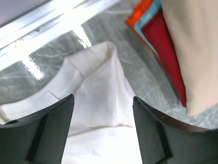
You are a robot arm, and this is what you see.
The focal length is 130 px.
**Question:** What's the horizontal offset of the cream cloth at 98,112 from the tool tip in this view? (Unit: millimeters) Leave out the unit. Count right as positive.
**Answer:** -13

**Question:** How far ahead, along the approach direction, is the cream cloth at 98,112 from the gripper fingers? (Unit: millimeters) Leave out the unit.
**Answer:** 36

